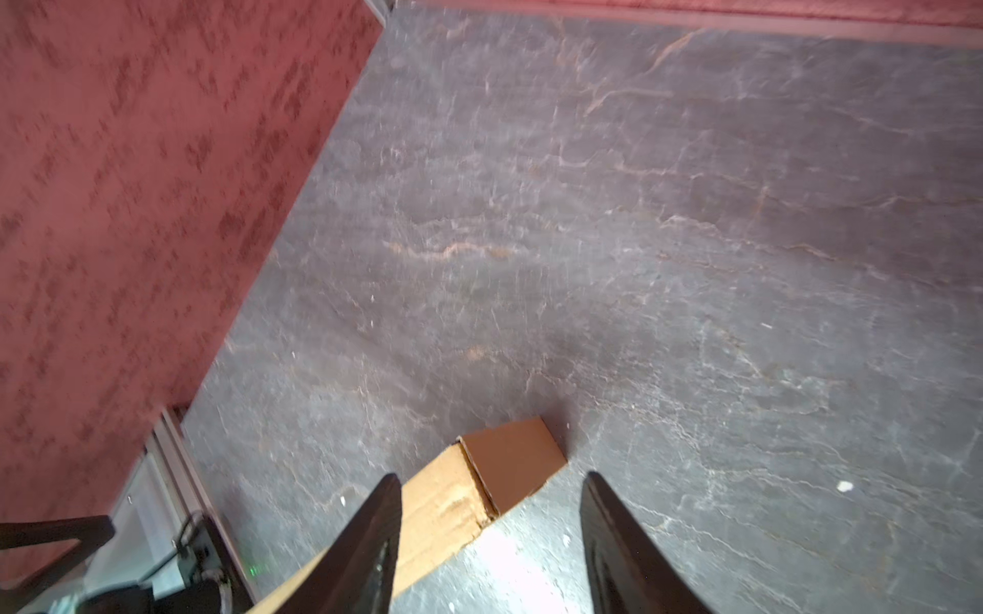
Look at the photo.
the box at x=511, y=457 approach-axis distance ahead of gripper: 86 millimeters
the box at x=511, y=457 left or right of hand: Right
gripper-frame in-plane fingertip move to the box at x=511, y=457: Right: 17 millimeters, then down: 89 millimeters
